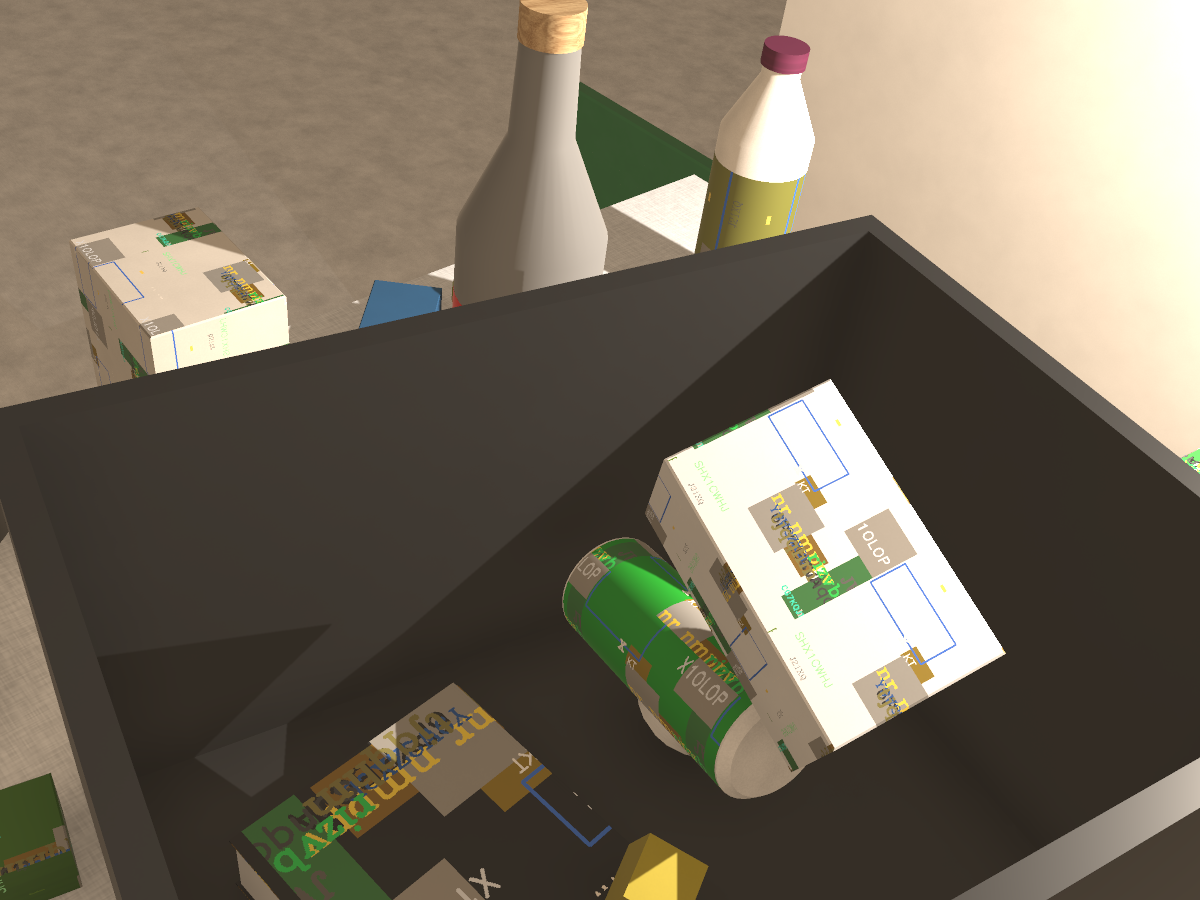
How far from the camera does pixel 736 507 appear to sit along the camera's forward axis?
429 mm

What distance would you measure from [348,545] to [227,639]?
0.218 ft

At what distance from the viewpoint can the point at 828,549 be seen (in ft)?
1.398

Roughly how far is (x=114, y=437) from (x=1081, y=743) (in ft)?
1.395

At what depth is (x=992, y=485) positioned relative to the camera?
54.8 cm

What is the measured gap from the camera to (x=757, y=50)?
3270 mm

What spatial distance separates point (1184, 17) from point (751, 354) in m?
0.446

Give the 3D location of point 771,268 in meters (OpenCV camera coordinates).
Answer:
(0.079, -0.083, 0.557)

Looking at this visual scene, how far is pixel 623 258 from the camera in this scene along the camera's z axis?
3.088 ft

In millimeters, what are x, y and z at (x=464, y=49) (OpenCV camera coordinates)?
(-341, -1009, 3055)

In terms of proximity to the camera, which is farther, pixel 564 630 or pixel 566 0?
pixel 564 630

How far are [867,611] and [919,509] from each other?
19.0 cm

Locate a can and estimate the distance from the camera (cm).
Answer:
(672, 663), 50.1 cm

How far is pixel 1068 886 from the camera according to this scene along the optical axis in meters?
0.326

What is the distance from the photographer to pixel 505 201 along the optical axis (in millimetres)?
570

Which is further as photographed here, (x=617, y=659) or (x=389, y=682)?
(x=389, y=682)

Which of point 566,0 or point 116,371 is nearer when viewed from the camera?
point 566,0

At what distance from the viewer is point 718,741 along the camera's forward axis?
472mm
